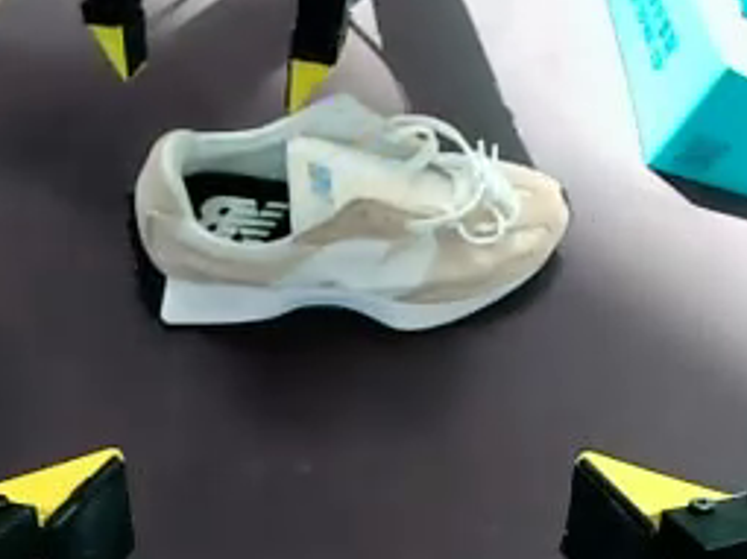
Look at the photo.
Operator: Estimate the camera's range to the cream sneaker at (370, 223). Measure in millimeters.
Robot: 322 millimeters
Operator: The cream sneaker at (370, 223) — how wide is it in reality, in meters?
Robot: 0.129 meters
